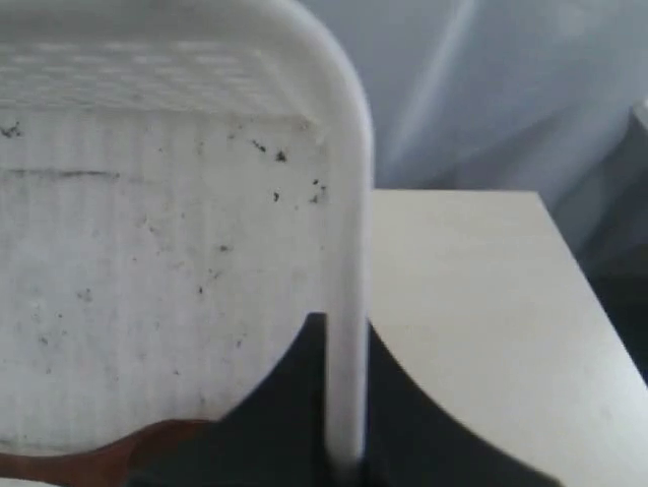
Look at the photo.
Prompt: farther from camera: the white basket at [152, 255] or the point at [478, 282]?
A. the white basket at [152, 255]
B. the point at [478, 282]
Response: B

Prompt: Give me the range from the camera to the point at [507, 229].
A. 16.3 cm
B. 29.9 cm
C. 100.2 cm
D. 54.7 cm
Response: D

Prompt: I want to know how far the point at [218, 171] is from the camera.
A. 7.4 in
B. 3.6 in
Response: A

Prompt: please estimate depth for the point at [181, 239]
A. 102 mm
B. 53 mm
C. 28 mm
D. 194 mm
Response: D

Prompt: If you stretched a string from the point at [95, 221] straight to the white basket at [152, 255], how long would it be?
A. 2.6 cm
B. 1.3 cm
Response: A

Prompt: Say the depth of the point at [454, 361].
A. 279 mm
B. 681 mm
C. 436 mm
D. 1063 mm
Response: C

